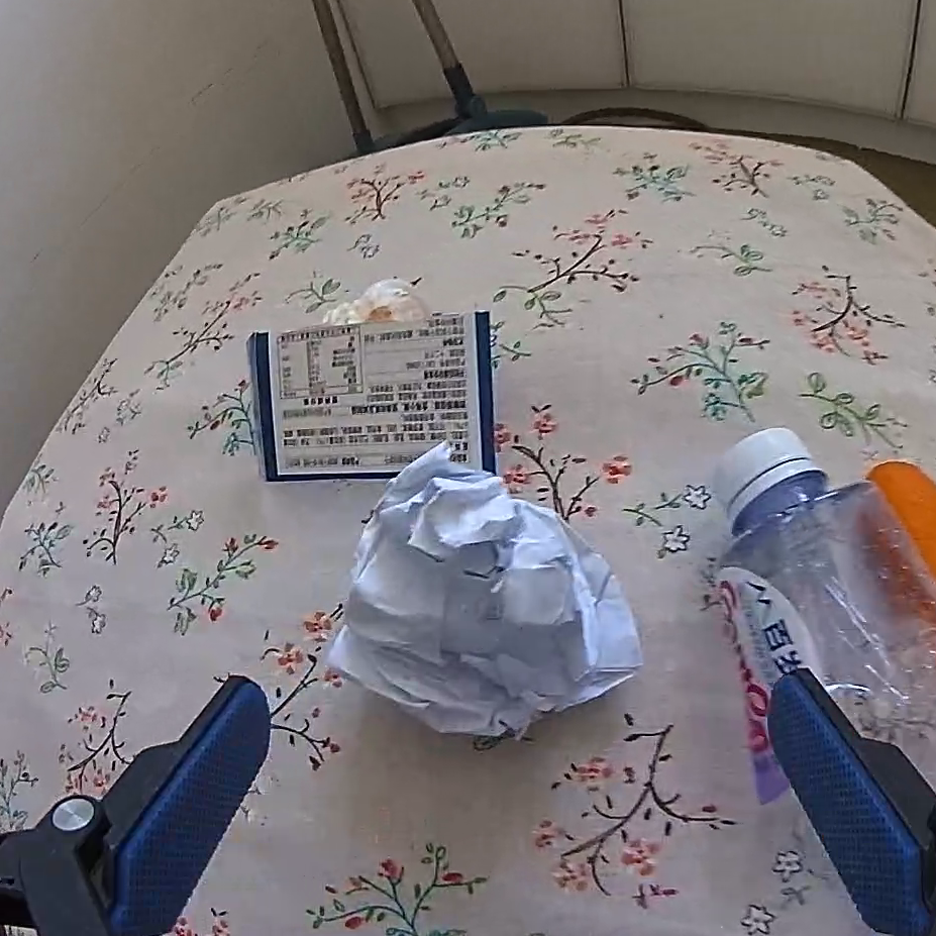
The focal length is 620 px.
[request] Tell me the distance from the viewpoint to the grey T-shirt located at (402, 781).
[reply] There isn't a grey T-shirt in this view.
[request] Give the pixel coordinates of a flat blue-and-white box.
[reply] (376, 403)
